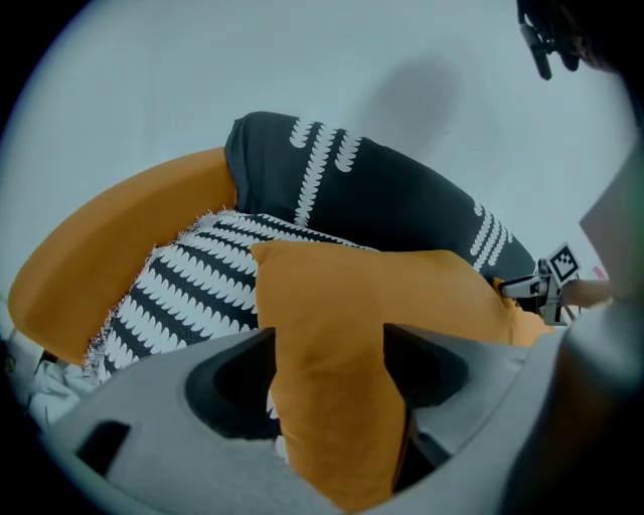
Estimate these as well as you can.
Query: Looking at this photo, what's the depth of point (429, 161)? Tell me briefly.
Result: About 355 mm from the camera.
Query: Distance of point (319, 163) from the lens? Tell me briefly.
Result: About 352 mm.
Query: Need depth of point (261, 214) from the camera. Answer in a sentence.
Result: Its depth is about 401 mm.
